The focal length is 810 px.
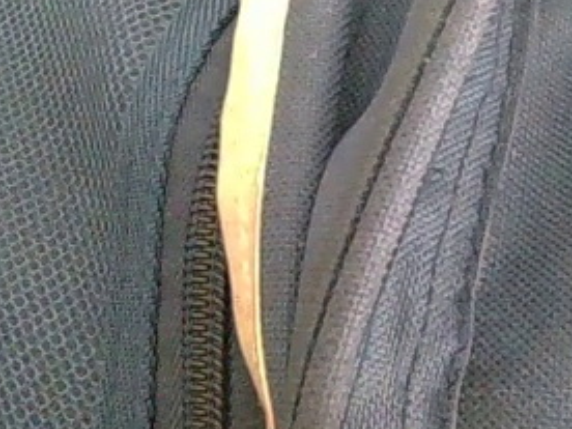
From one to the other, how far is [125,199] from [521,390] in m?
0.07

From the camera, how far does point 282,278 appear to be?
0.316 ft

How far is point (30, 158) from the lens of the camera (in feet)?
0.44

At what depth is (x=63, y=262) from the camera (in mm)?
126

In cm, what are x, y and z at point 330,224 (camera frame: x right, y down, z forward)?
(0.5, 0.1, 9.1)

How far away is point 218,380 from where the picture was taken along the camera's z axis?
0.353 feet

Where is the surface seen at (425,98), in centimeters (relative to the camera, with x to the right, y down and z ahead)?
(1.6, -1.3, 8.9)

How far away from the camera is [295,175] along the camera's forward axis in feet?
0.33

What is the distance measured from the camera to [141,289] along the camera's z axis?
0.12 m

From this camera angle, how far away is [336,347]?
84 millimetres

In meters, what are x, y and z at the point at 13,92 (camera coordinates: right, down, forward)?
(-0.047, -0.021, 0.138)

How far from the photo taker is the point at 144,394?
113 millimetres

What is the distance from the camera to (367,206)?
0.286 feet
